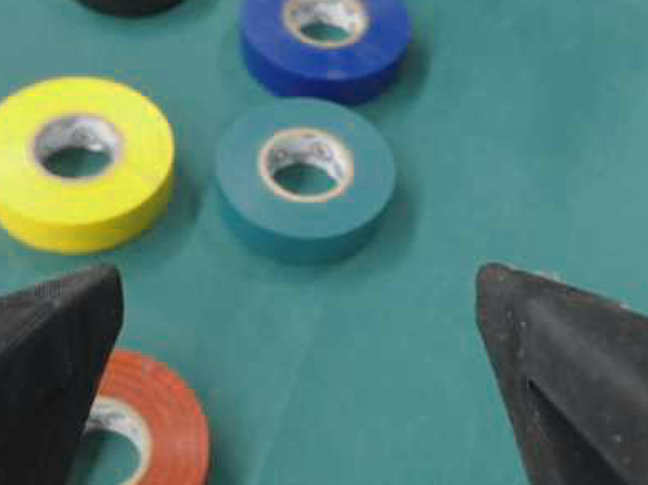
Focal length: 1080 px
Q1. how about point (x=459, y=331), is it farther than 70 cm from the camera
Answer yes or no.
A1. no

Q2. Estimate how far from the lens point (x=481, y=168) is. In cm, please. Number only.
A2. 44

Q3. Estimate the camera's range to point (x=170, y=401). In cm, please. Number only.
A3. 35

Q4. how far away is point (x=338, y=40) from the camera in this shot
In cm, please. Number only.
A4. 48

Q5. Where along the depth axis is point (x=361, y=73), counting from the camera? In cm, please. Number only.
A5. 44

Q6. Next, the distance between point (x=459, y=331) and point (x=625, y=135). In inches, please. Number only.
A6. 5

